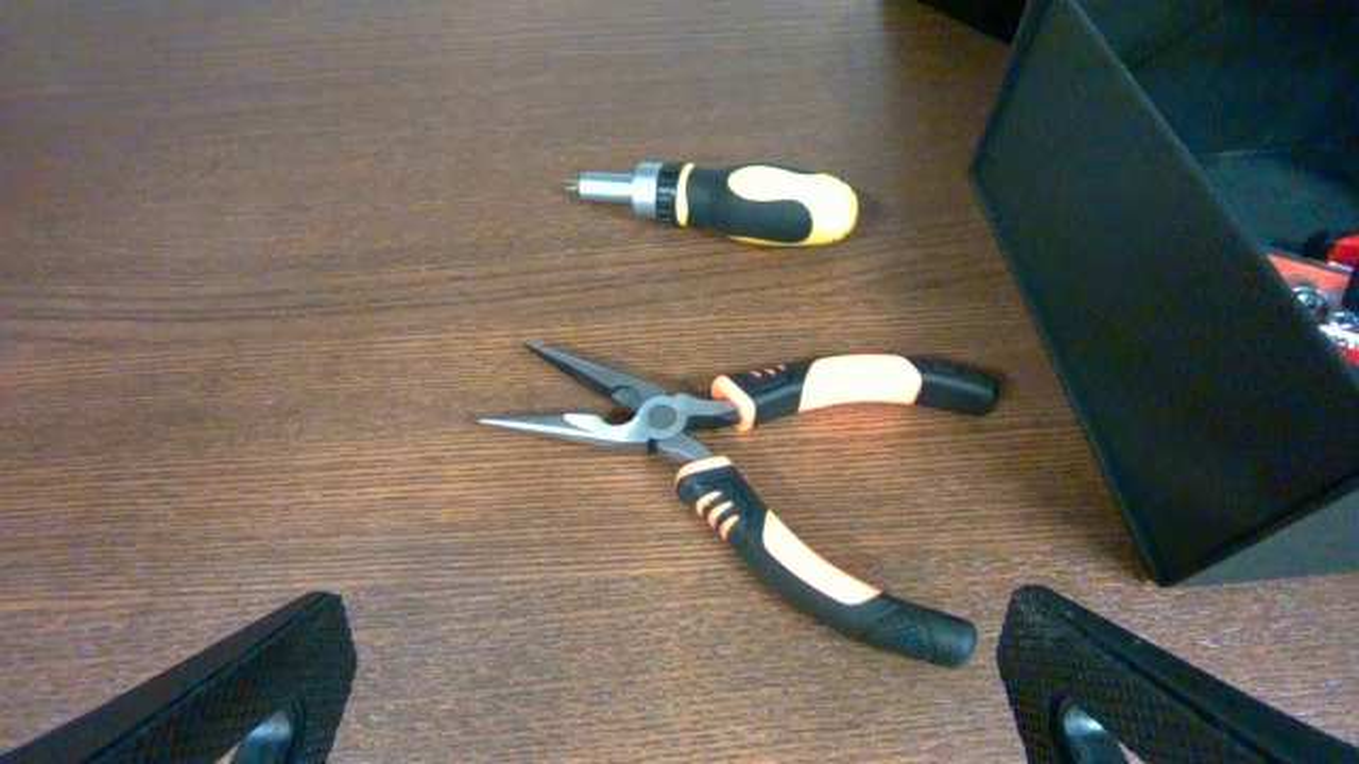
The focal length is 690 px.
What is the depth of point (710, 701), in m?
0.185
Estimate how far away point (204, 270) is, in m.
0.278
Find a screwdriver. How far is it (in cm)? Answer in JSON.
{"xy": [776, 204], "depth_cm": 25.1}
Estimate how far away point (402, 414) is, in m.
0.237
